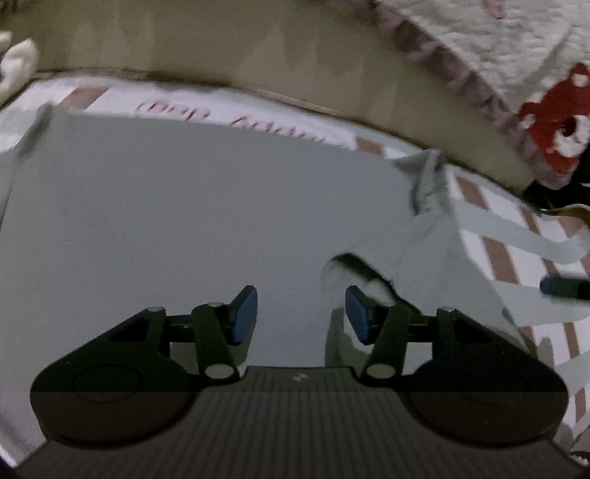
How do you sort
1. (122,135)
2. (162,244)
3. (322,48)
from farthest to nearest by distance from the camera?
(322,48)
(122,135)
(162,244)

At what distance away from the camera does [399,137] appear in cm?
41.0

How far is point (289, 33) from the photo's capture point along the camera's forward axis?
0.971 ft

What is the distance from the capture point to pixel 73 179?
0.20 metres

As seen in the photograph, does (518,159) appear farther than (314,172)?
Yes

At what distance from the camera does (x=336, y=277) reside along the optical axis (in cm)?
20.3

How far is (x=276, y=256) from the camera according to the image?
0.21m

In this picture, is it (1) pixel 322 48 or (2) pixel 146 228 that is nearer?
(2) pixel 146 228

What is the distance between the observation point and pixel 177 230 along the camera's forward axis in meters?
0.20

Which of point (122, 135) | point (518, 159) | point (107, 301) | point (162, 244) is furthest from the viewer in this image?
point (518, 159)

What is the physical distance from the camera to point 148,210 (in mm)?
203

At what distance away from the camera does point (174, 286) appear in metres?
0.17

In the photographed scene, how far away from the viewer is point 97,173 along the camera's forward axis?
209 millimetres

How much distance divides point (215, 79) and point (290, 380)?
0.41m

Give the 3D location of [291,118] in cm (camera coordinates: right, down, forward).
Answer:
(-0.7, -15.0, 34.5)

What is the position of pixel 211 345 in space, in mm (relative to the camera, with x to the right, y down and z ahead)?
(-25, 33, 73)

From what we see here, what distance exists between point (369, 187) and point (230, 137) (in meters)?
0.16

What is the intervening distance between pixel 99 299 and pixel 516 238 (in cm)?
54.8

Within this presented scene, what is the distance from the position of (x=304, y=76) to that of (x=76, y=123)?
1.036 feet

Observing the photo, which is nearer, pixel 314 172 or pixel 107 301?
pixel 107 301

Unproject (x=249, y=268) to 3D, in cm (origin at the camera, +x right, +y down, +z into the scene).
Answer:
(-3.5, 2.7, 19.7)

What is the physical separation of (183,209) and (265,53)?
256 millimetres

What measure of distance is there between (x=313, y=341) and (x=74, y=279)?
0.578 ft
